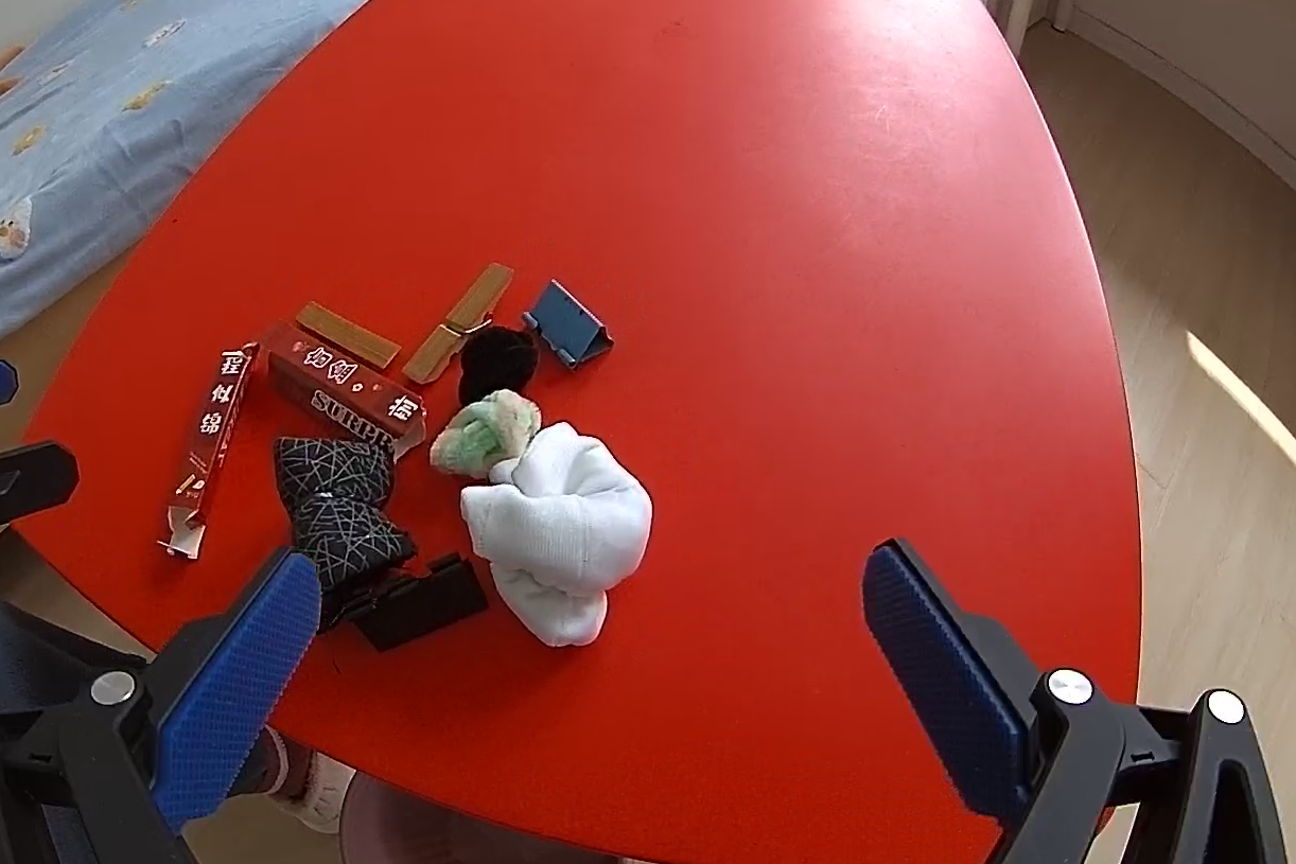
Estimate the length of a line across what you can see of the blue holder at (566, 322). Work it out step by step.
True size: about 3.3 cm
Edges: (537, 298), (596, 357)
Size in the image = sqrt((596 - 537)^2 + (357 - 298)^2) = 83 px
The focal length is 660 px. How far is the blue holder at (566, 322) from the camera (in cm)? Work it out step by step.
Distance from the camera = focal length * true size / size in the image = 660 * 3.3 / 83 = 26.2 cm
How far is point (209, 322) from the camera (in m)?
0.287
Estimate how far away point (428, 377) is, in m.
0.243
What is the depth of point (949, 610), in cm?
8.2
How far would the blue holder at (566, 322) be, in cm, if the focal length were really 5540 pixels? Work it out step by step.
Distance from the camera = focal length * true size / size in the image = 5540 * 3.3 / 83 = 220.3 cm
